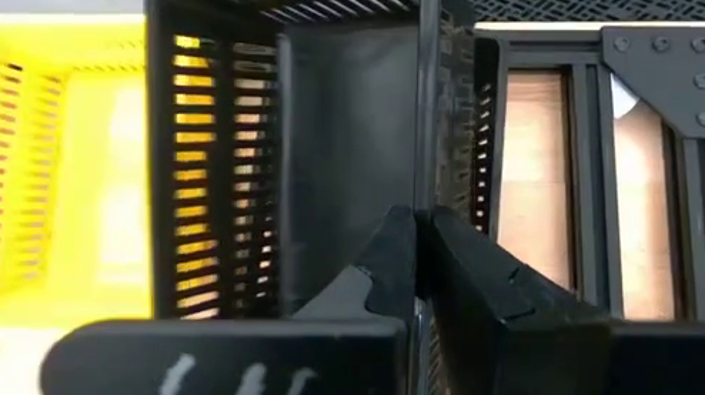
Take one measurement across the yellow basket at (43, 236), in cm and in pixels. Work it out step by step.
Real span ≈ 14.7 cm
Edge pixels: (38, 16), (38, 327)
Apparent span = 327 − 16 = 311 px
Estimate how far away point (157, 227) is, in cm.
15.7
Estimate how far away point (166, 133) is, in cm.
16.1
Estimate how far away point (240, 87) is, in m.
0.184
